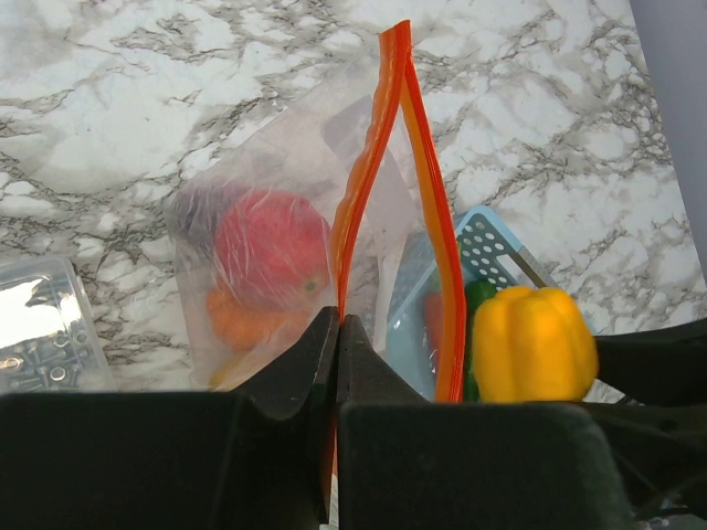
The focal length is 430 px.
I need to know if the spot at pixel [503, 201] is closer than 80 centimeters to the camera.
yes
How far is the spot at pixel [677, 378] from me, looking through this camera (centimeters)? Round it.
27 centimeters
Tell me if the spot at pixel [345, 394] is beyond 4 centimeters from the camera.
yes
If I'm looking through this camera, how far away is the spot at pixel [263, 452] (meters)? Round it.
0.05 meters
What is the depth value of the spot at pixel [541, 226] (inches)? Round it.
21 inches
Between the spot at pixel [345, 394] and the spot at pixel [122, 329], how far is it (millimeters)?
318 millimeters
